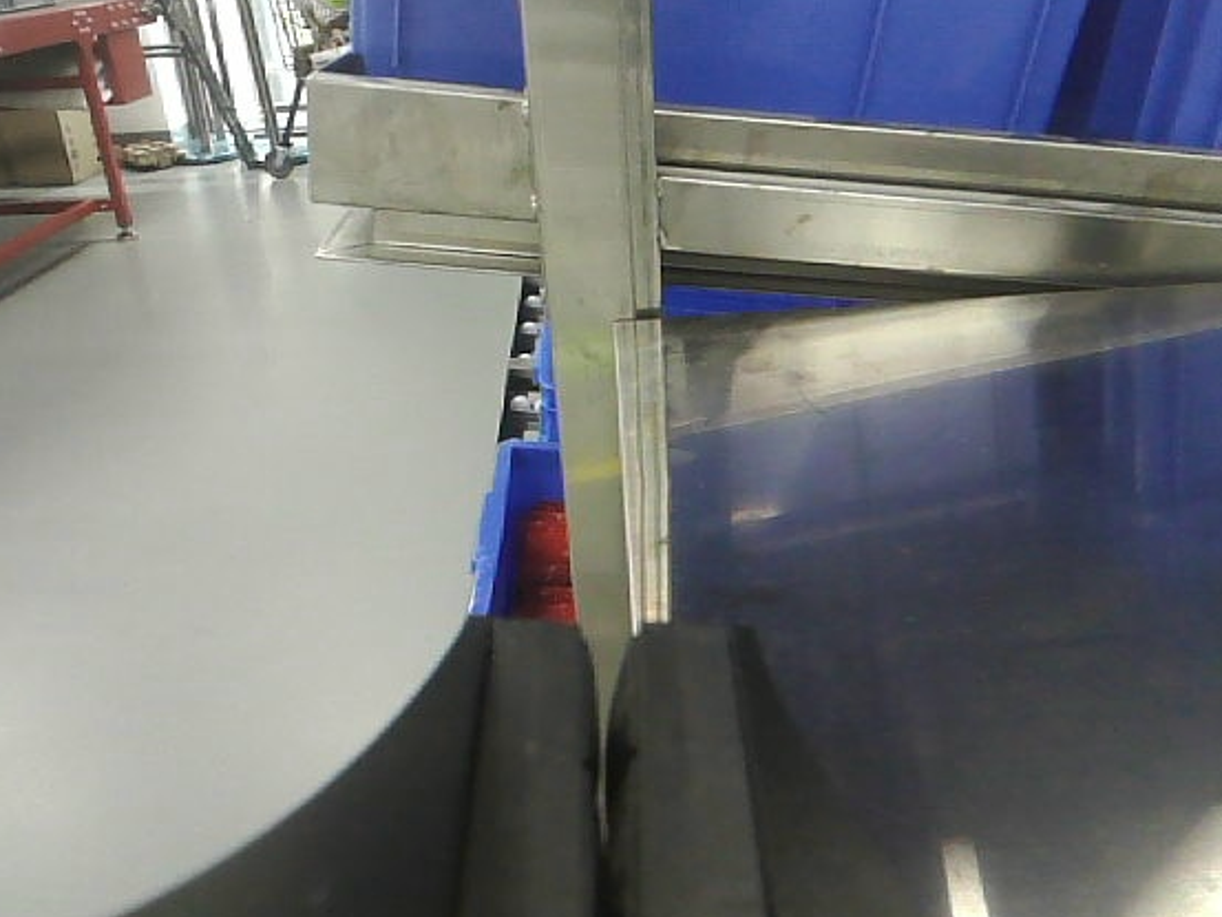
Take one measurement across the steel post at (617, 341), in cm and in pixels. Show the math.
True size ≈ 5.6 cm
Edges: (555, 347), (658, 338)
Size in the image = √((658 - 555)² + (347 - 338)²) = 103 px
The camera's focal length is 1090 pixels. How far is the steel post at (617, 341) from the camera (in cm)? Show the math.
Depth = focal length · true size / size in the image = 1090 · 5.6 / 103 = 59.3 cm
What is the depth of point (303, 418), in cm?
249.2
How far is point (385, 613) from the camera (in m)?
1.77
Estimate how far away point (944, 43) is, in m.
0.66
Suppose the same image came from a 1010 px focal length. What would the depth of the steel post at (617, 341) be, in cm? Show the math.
Depth = focal length · true size / size in the image = 1010 · 5.6 / 103 = 54.9 cm
